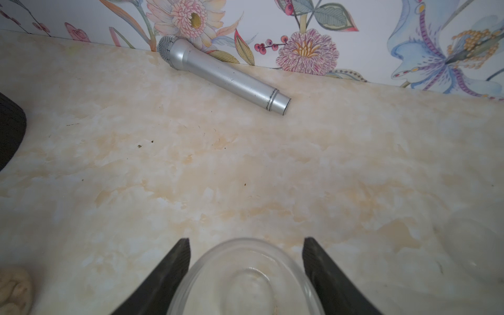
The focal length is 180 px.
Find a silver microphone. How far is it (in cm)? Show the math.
Pixel: (184, 57)
Edges: (158, 42), (285, 110)
Span in pixels = √((285 - 158)² + (110 - 42)²) = 144 px
True span ≈ 22.8 cm
Distance from the camera = focal length · true span / span in pixels = 180 · 22.8 / 144 = 28.5 cm
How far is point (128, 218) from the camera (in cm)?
20.9
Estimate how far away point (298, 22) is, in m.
0.239
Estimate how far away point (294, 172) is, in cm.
22.5
